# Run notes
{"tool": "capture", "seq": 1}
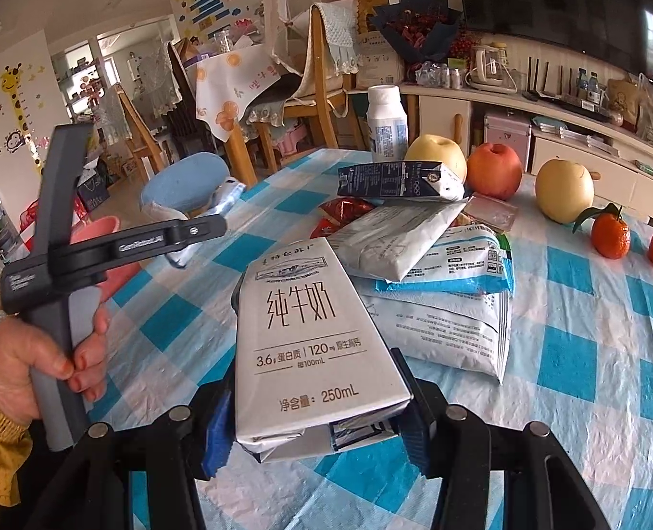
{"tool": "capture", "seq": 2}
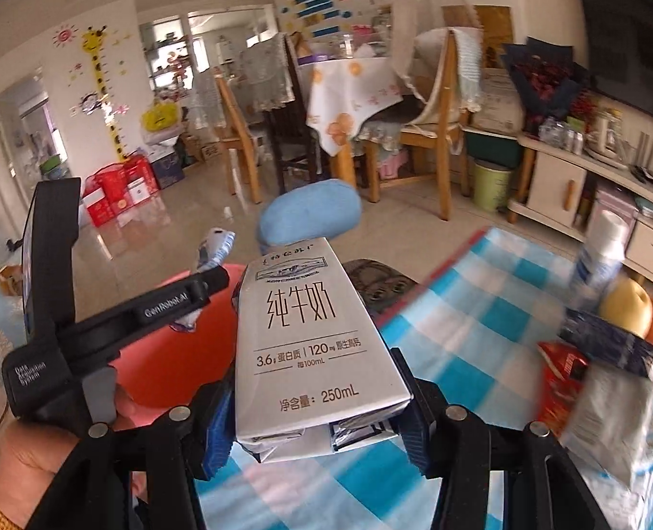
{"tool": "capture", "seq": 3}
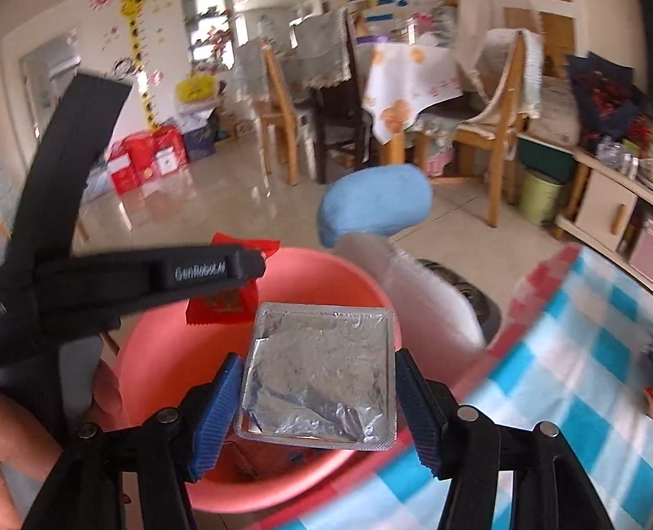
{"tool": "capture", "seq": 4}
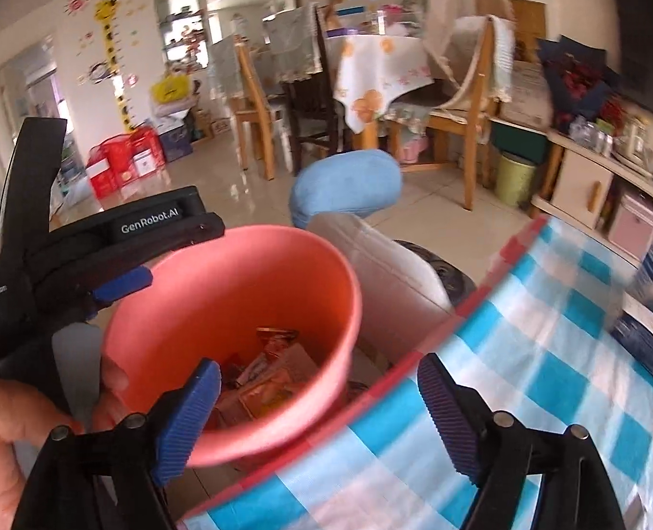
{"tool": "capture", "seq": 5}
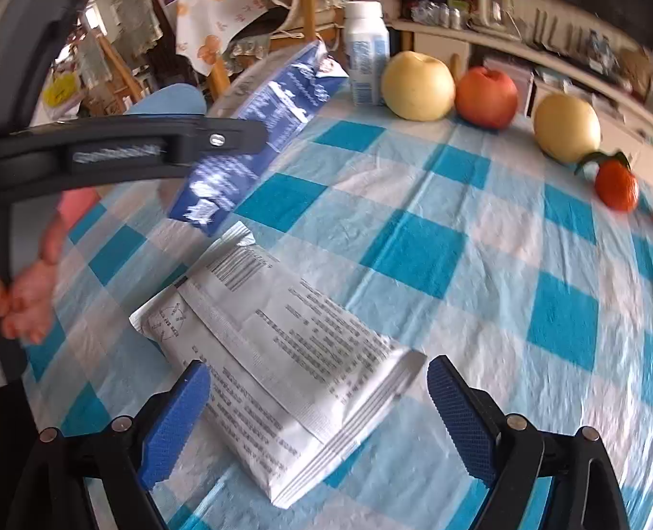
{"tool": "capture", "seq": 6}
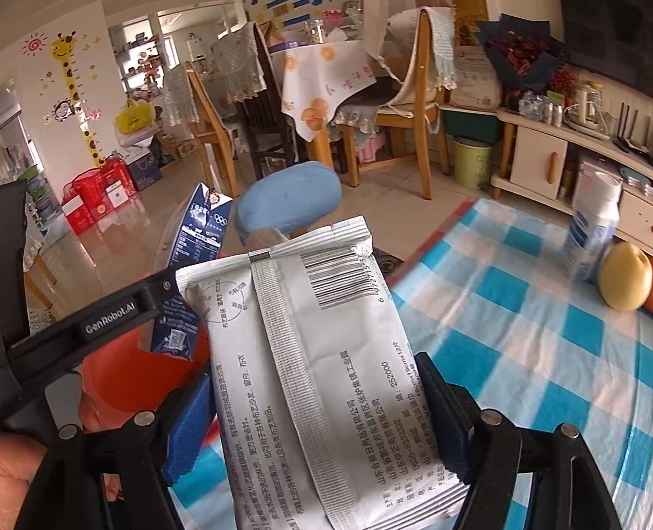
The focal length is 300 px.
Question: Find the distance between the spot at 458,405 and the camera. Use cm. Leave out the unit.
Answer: 7.4

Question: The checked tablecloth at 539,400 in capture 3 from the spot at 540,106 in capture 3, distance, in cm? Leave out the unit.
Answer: 144.8

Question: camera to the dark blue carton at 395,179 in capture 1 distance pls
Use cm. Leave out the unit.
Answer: 27.4

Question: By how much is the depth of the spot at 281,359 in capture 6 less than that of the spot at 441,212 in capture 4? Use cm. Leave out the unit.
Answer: 117.1

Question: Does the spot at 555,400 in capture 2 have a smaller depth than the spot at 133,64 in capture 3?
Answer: Yes.

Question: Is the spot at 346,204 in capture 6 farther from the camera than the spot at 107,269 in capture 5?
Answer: Yes.

